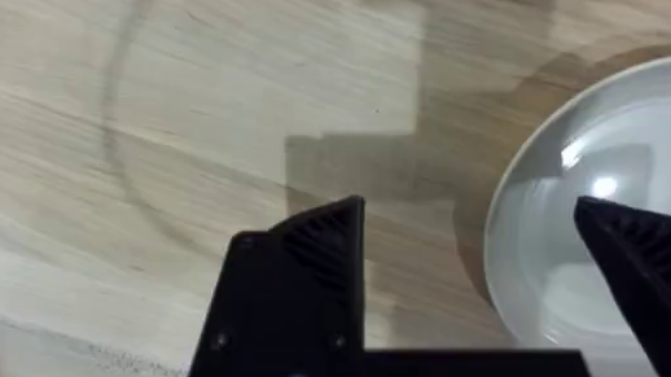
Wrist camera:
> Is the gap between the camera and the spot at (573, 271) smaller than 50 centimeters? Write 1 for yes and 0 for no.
1
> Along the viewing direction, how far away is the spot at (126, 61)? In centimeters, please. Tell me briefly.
Approximately 23.9 centimeters.
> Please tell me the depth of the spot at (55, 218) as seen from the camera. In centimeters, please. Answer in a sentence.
That's 27.0 centimeters.
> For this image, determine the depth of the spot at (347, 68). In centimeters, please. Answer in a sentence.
It's roughly 22.9 centimeters from the lens.
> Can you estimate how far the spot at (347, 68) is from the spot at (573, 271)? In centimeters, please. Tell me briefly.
16.3 centimeters
